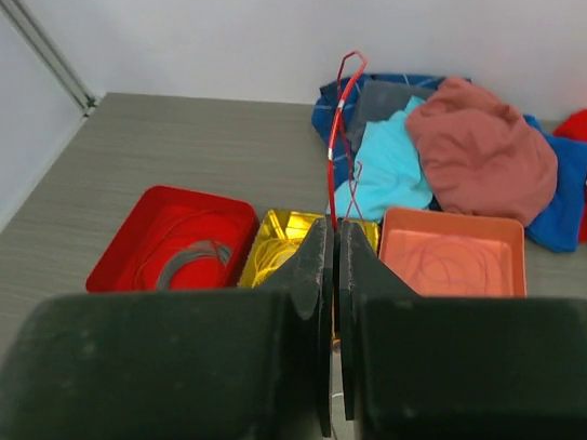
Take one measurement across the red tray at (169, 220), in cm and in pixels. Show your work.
Real size ≈ 20.3 cm
Opposite edges: (113, 239), (254, 234)
Size in pixels = sqrt((254 - 113)^2 + (239 - 234)^2) = 141 px
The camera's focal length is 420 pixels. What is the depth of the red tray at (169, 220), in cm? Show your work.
Distance = focal length * real size / size in pixels = 420 * 20.3 / 141 = 60.5 cm
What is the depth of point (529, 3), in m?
0.579
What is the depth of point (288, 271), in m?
0.096
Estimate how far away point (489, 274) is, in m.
0.576
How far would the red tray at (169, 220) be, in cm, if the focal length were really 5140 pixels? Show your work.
Distance = focal length * real size / size in pixels = 5140 * 20.3 / 141 = 740.0 cm
